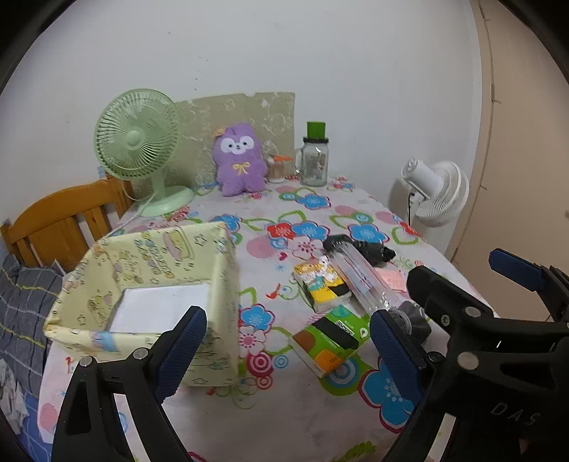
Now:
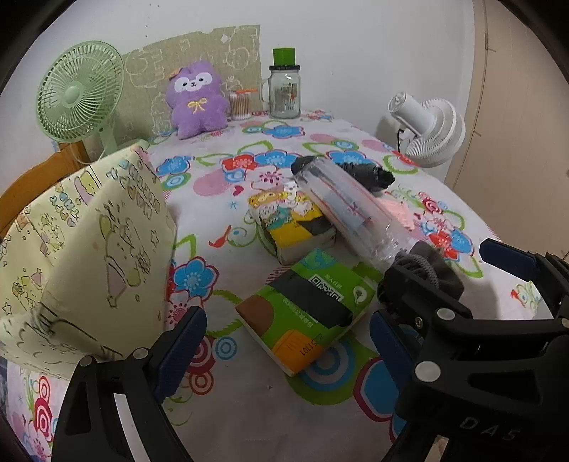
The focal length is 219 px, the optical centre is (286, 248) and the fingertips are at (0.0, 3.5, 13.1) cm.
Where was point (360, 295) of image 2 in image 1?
[364, 332]
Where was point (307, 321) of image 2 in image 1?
[333, 345]
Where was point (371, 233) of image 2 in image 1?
[373, 296]
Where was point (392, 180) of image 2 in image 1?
[394, 255]
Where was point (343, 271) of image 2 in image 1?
[355, 318]
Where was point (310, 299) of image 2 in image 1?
[335, 333]
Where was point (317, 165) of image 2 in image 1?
[342, 247]
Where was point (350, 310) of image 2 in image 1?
[357, 340]
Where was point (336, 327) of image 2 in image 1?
[349, 349]
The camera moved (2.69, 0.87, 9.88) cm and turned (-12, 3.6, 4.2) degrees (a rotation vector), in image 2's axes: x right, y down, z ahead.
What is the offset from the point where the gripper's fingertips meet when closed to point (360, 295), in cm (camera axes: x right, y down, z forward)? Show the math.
Same point in image 1: (364, 332)
Lens distortion: too large to triangulate
Depth ~ 12.8 cm
Right of the camera ~ 4.6 cm
Down from the camera ~ 2.9 cm
Offset = (right, down, depth) - fingertips = (4.6, 2.9, 12.8) - (0.0, 3.5, 13.1) = (4.6, -0.6, -0.3) cm
Is that point where the fingertips would close? maybe
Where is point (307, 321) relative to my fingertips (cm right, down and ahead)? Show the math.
Same point in image 1: (333, 345)
Lens distortion: too large to triangulate
Depth ~ 11.5 cm
Right of the camera ~ 1.1 cm
Down from the camera ~ 4.0 cm
Offset = (right, down, depth) - fingertips = (1.1, 4.0, 11.5) - (0.0, 3.5, 13.1) = (1.1, 0.5, -1.6) cm
Is that point where the fingertips would close? yes
